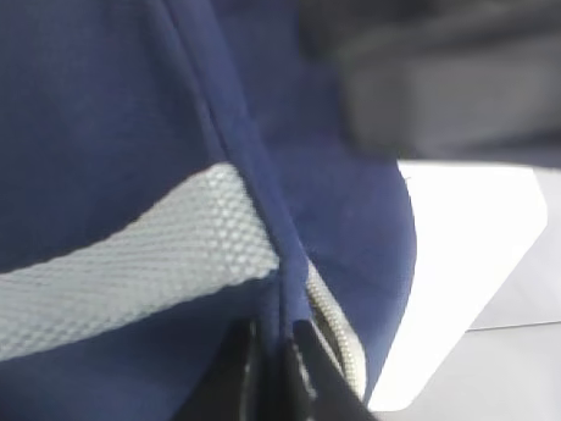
What's the camera depth reading for the surface at <5, 61>? Use cm.
Relative to the camera, the surface at <5, 61> sits at a depth of 13.7 cm.

Let me know the depth of the surface at <432, 399>. Use cm.
The camera depth at the surface at <432, 399> is 94.2 cm.

distance from the surface at <432, 182> to the surface at <432, 399>? Use cm.
The segment joining the surface at <432, 182> and the surface at <432, 399> has a length of 50.0 cm.

Camera distance of the surface at <70, 115>? Use cm.
The surface at <70, 115> appears at a camera distance of 13.5 cm.

hey which is further back, the surface at <516, 399> or the surface at <432, 182>
Comparing how far the surface at <516, 399> and the surface at <432, 182> are from the camera, the farther is the surface at <516, 399>.

Determine the distance from the surface at <70, 115> to the surface at <304, 419>. Use cm.
As the crow flies, the surface at <70, 115> to the surface at <304, 419> is 8.9 cm.

How far away from the viewer does the surface at <448, 271> sit? Use cm.
Measured from the camera, the surface at <448, 271> is 55.2 cm away.

